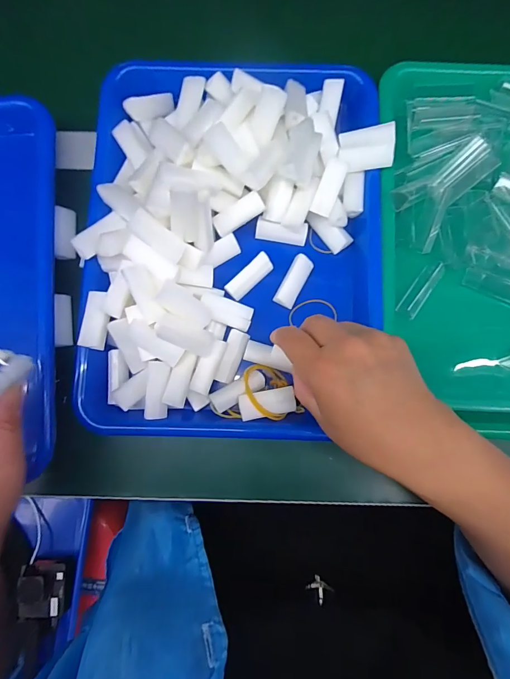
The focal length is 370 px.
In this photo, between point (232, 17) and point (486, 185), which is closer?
point (486, 185)

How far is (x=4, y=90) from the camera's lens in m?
0.491

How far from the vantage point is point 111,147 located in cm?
32.6

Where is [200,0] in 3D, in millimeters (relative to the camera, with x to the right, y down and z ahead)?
(-131, -817, 880)

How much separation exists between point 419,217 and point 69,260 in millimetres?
324

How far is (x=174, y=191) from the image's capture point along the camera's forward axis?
10.52 inches

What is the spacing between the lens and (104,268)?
311 millimetres

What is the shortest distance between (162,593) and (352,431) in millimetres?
162

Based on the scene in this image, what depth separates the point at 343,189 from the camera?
0.320 m

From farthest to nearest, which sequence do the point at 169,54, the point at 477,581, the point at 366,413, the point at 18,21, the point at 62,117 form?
the point at 169,54 > the point at 62,117 > the point at 18,21 > the point at 477,581 > the point at 366,413

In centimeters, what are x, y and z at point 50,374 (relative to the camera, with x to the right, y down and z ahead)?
(-16.5, 2.9, 29.6)

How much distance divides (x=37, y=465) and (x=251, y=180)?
27.8cm

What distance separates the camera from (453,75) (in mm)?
338

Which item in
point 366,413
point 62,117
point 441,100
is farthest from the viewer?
point 62,117

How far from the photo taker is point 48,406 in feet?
0.949

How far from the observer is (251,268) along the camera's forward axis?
1.051 ft

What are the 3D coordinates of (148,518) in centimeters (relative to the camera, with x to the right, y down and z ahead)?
(-9.6, 16.2, 33.1)

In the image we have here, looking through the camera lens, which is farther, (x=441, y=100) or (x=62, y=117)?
(x=62, y=117)

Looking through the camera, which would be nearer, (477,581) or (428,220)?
(477,581)

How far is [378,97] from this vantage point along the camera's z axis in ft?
1.077

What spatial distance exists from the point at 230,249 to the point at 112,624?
0.923ft

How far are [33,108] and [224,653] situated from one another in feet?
1.391

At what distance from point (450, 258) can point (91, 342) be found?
317 millimetres
